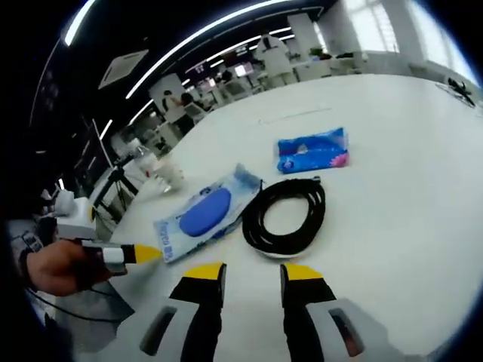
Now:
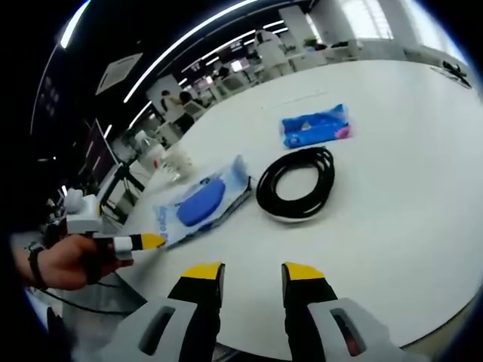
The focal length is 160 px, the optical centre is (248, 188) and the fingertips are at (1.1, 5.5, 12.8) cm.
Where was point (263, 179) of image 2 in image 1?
[248, 209]
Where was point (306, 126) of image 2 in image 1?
[302, 149]
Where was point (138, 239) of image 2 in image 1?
[131, 251]
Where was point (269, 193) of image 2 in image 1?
[257, 225]
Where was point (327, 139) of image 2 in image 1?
[322, 166]
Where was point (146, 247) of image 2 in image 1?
[140, 261]
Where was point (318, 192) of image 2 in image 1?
[307, 229]
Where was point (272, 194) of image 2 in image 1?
[260, 226]
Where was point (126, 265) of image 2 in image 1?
[119, 274]
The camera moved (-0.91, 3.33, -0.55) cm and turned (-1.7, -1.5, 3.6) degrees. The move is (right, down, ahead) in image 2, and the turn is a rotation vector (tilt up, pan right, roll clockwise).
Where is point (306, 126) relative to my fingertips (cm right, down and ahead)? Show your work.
Match in image 1: (302, 149)
Lens distortion: too large to triangulate
Depth ~ 27.7 cm
Right of the camera ~ 11.1 cm
Down from the camera ~ -12.0 cm
Offset = (right, down, depth) - fingertips = (11.1, -12.0, 27.7) - (1.1, 5.5, 12.8) = (10.0, -17.5, 14.9) cm
Is that point where the fingertips would close? no
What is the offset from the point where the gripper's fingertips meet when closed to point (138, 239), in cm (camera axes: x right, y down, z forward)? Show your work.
Match in image 1: (131, 251)
Lens distortion: too large to triangulate
Depth ~ 19.8 cm
Right of the camera ~ -17.2 cm
Down from the camera ~ 8.0 cm
Offset = (right, down, depth) - fingertips = (-17.2, 8.0, 19.8) - (1.1, 5.5, 12.8) = (-18.3, 2.5, 7.0) cm
Is that point where the fingertips would close? no
